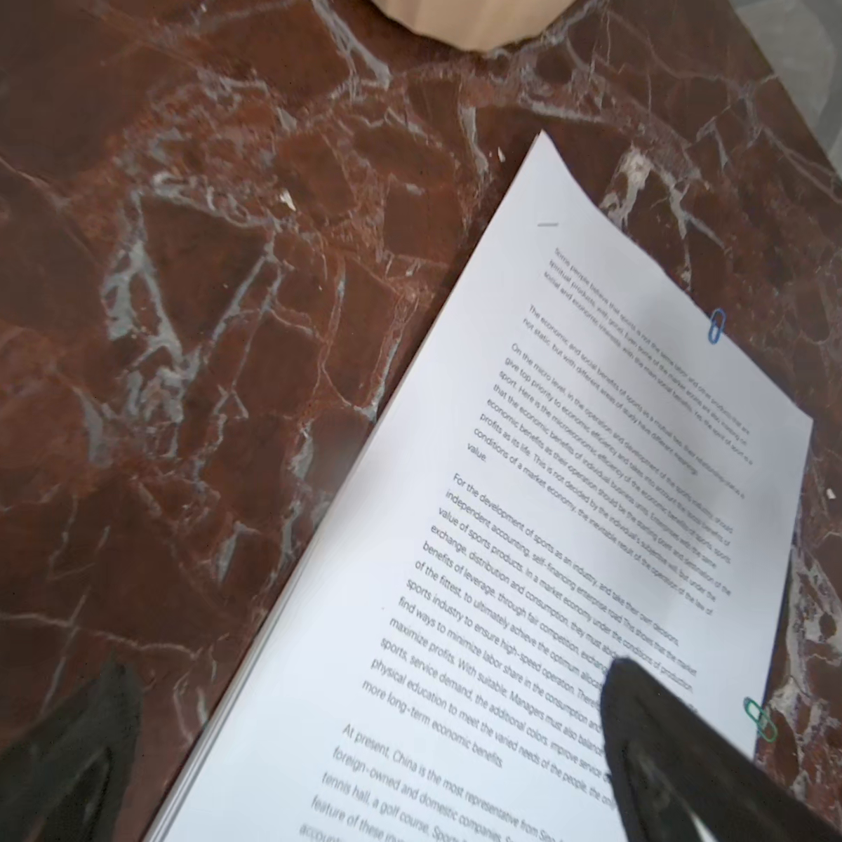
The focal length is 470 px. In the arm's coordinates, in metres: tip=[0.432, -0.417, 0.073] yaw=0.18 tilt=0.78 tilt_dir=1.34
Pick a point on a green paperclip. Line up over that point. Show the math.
Green paperclip: pixel (759, 717)
Spot straight below the gripper: (302, 636)
Gap right in the picture ≈ 0.212 m
Gap up in the picture ≈ -0.047 m
Picture right, in the arm's axes = (cos(yaw), sin(yaw)) = (cos(0.18), sin(0.18)) = (0.984, 0.179)
Picture up, in the arm's axes = (-sin(yaw), cos(yaw)) = (-0.179, 0.984)
Move = gap right × picture right + gap up × picture up = 0.212 × (0.984, 0.179) + (-0.047) × (-0.179, 0.984) = (0.217, -0.008) m
New position = tip + move = (0.432, -0.417) + (0.217, -0.008) = (0.649, -0.425) m
Distance to move = √(0.217² + (-0.008)²) = 0.217 m
Already lined up (within 0.02 m)? 0.217 ≥ 0.02, so no
